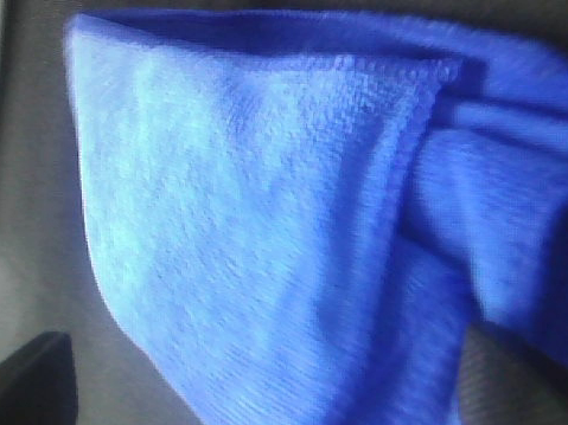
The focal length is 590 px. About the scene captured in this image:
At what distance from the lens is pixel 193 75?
170 mm

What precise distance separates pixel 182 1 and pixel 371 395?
166 millimetres

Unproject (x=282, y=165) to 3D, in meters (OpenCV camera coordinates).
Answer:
(0.000, -0.012, 0.149)

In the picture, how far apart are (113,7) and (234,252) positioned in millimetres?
163

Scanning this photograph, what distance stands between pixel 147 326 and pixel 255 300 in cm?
5.3

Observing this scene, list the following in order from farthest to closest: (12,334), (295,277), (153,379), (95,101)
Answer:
(12,334) → (153,379) → (95,101) → (295,277)

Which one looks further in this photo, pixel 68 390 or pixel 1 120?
pixel 1 120

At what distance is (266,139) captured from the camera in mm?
153

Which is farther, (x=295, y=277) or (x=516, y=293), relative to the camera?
(x=295, y=277)

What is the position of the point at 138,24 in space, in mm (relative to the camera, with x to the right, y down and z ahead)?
(-48, -62, 194)

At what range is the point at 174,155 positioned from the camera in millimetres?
179

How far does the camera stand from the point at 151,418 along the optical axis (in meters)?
0.284

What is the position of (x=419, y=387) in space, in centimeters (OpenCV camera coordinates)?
(3.0, 4.0, 13.6)

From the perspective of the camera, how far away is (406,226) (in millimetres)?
138

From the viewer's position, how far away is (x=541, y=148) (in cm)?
12.1

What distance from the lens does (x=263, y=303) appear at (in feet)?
0.504

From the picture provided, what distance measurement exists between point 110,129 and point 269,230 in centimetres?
7.9

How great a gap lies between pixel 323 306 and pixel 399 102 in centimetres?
5.0

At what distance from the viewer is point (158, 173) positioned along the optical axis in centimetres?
18.6

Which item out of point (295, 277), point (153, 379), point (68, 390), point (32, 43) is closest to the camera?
point (68, 390)

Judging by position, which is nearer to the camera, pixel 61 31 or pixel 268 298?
pixel 268 298

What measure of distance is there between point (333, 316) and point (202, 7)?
13.7cm

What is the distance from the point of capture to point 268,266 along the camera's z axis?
15.3 centimetres
